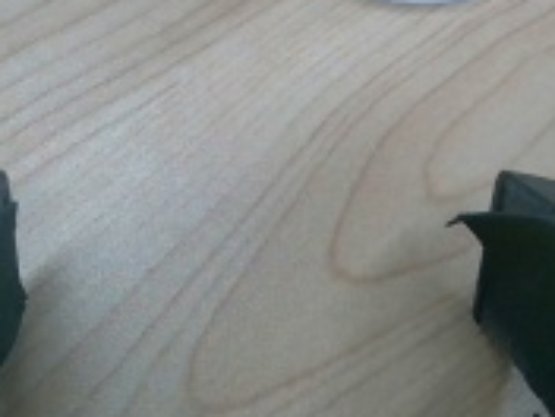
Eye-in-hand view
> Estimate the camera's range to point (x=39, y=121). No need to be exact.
approx. 12 cm
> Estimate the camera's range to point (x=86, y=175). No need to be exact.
approx. 11 cm
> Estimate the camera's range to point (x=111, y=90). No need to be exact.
approx. 12 cm
